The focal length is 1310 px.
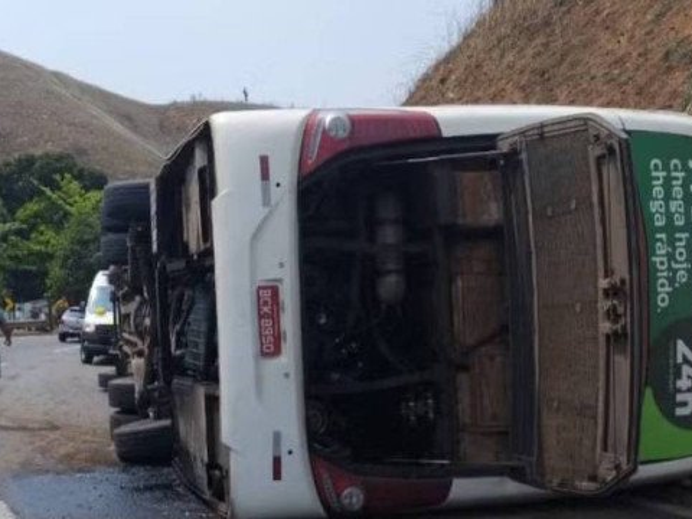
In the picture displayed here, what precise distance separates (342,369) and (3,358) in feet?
73.3

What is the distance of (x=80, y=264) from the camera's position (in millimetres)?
62486

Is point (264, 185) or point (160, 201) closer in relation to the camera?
point (264, 185)

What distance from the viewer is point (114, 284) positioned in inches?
472

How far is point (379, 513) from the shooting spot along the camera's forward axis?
259 inches

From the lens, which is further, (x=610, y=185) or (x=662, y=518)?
(x=662, y=518)

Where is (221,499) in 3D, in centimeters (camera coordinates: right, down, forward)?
(-64, 123, 672)

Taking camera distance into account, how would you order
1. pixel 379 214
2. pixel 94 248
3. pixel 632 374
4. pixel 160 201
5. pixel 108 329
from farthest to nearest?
pixel 94 248 → pixel 108 329 → pixel 160 201 → pixel 379 214 → pixel 632 374

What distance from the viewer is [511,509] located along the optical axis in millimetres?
6962

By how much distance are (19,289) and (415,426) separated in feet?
217

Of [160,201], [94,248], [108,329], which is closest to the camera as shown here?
[160,201]

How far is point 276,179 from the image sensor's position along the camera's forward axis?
20.5ft

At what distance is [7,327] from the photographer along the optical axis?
1412cm

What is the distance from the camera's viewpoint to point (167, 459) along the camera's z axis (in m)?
9.65

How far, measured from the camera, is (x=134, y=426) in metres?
9.72

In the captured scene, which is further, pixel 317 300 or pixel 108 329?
pixel 108 329

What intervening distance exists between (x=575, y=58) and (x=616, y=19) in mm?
810

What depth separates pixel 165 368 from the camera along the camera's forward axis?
905cm

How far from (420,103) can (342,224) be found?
16.6 meters

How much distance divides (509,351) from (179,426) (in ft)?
8.89

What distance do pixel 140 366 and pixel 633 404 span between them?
5.42 meters

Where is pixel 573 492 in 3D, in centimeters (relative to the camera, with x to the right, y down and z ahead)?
(106, 108, 609)

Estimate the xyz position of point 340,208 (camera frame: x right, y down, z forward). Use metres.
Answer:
(-0.03, -0.27, 6.94)
